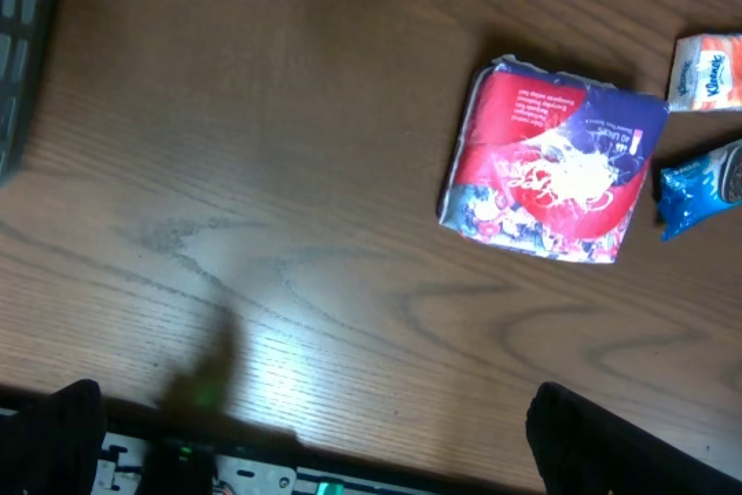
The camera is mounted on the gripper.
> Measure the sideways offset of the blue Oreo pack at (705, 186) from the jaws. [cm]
31.0 cm right to line up with the blue Oreo pack at (705, 186).
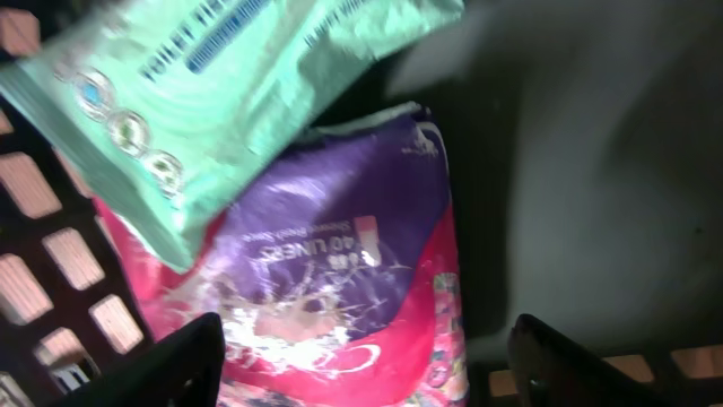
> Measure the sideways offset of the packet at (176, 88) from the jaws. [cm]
4.9 cm left to line up with the packet at (176, 88).
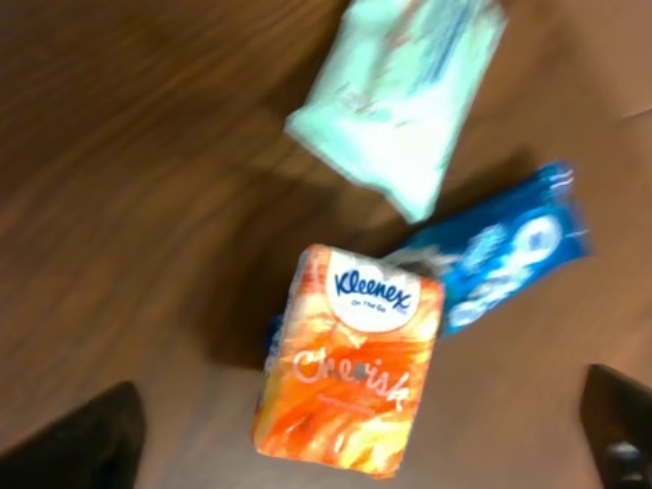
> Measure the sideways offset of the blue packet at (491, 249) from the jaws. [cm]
7.3 cm right to line up with the blue packet at (491, 249).
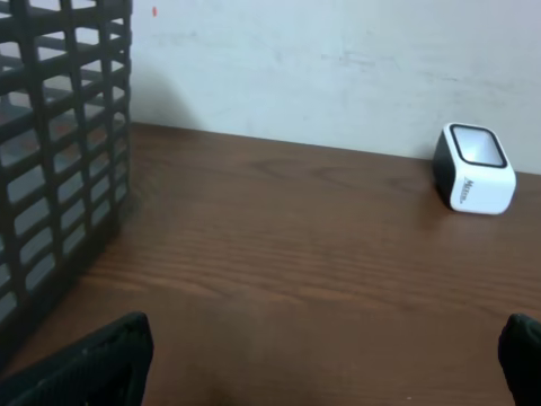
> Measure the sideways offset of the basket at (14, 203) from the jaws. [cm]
16.9 cm left to line up with the basket at (14, 203).
